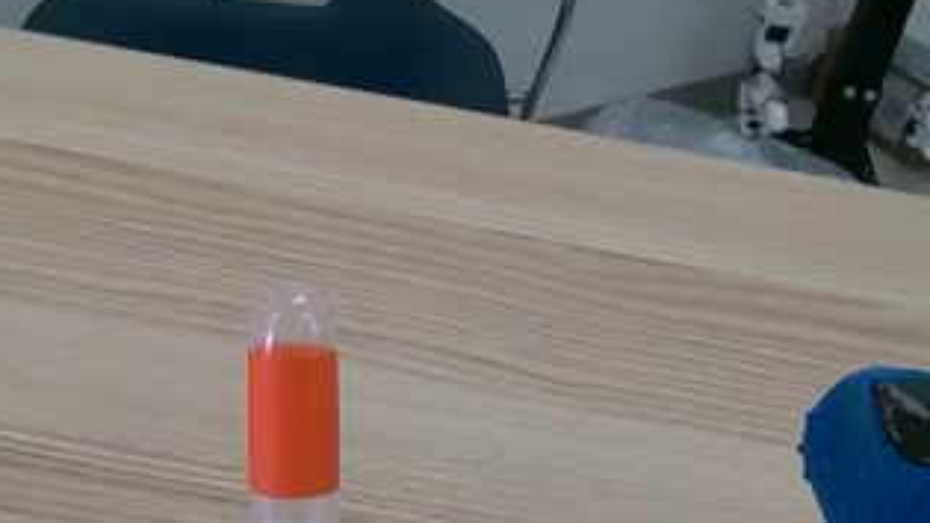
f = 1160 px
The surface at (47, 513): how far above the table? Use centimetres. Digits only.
0.0
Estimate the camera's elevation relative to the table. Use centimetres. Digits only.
24.0
